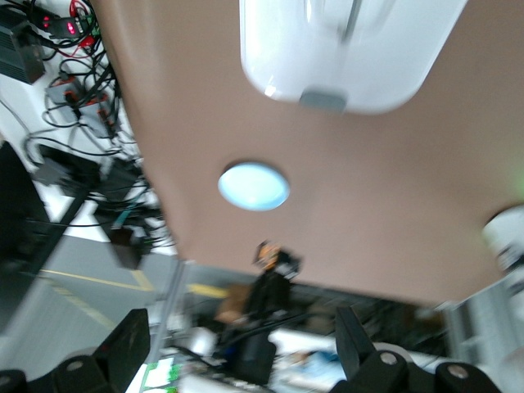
In the left-right direction, the box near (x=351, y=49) is displaced from the claw by 11.8 cm to the right.
Along where the gripper points, the separation between its tips and the box is 23.9 cm.
The gripper, to aim squarely at the box, must move in the image up.
